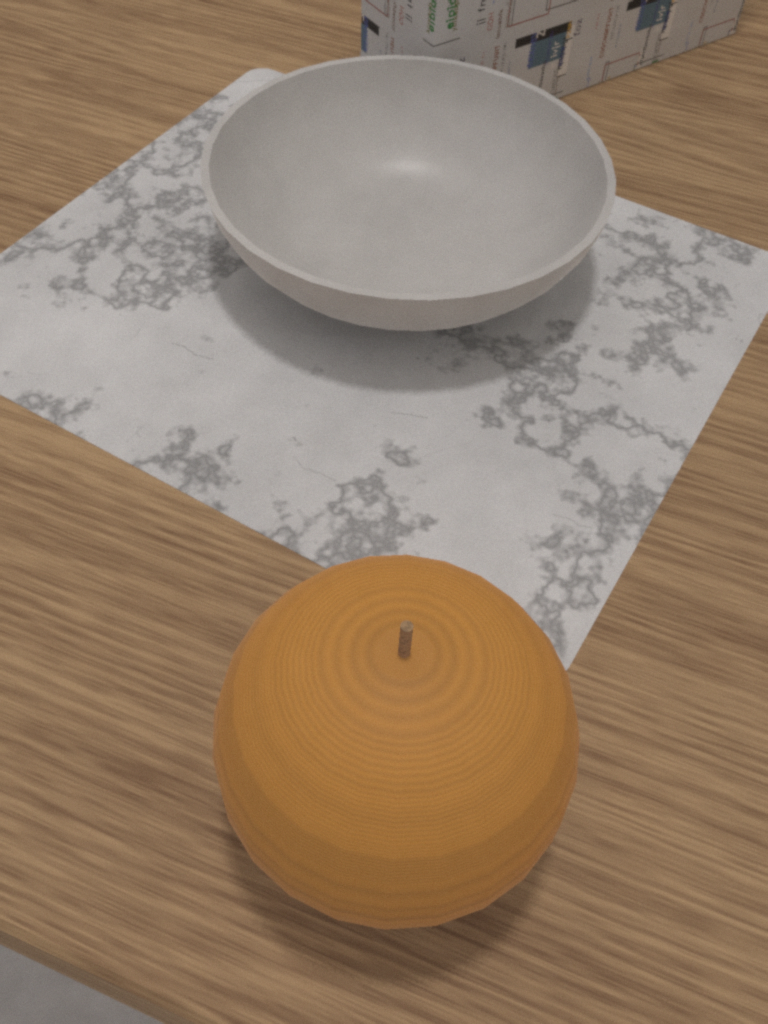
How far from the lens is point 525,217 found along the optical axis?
394 millimetres

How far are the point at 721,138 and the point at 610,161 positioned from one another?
118 mm

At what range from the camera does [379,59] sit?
401mm

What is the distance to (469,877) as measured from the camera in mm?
197

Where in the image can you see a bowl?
(407, 189)

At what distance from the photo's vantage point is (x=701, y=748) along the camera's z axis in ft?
0.888

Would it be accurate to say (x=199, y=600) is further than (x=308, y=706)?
Yes

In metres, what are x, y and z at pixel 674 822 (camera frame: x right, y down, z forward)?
(0.075, 0.080, 0.258)

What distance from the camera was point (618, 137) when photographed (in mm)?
448

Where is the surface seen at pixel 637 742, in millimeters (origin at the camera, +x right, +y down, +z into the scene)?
(69, 62, 271)

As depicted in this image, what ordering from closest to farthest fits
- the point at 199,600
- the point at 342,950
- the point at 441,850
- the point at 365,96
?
the point at 441,850 → the point at 342,950 → the point at 199,600 → the point at 365,96

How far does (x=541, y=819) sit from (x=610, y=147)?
336 mm

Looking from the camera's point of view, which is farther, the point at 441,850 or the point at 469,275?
the point at 469,275

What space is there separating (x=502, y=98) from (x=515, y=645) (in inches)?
10.80

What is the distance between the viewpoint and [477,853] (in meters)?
0.194

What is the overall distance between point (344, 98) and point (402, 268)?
82 millimetres

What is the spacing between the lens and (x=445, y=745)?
0.627ft

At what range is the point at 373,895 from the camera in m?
0.196
